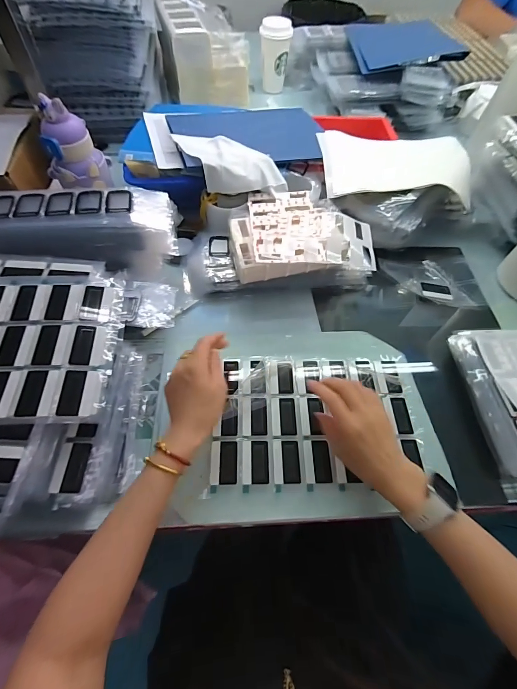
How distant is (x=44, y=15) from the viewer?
612mm

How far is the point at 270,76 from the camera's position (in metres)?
0.951

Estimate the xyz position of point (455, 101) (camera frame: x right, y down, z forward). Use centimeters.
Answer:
(53.2, -65.4, 86.5)

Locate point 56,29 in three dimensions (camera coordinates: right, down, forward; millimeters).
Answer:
(-402, -629, 640)

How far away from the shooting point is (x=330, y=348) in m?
0.518

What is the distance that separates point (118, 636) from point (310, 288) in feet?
2.733

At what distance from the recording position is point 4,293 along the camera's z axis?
41.3 cm

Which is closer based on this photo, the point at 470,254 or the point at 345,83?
the point at 470,254

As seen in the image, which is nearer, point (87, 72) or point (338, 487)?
point (338, 487)

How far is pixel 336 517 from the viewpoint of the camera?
39.7 centimetres

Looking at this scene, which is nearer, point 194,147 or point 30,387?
point 30,387

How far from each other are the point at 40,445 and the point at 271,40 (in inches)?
44.57

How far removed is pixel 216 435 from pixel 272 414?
8.3 cm

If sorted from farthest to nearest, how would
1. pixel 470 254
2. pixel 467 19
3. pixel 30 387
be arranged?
pixel 467 19, pixel 470 254, pixel 30 387

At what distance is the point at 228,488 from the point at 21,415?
0.247m

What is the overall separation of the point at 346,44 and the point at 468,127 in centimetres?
41.6

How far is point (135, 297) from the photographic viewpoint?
0.484 meters

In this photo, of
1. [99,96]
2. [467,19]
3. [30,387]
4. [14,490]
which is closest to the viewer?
[14,490]

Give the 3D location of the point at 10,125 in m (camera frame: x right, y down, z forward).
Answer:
(-0.671, -0.592, 0.868)

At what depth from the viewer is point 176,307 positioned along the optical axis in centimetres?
53.0

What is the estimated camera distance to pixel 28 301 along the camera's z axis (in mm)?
408

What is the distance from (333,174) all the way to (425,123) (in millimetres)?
457

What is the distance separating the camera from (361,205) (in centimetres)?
58.2
